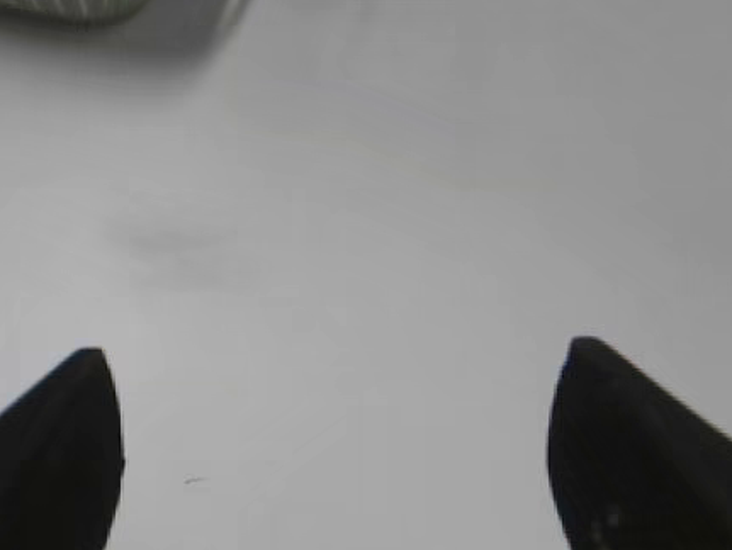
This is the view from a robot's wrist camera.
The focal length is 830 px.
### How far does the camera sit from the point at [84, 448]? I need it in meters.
0.103 metres or so.

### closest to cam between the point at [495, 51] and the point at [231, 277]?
Pretty sure it's the point at [231, 277].

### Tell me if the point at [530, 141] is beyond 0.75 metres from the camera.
Nope.

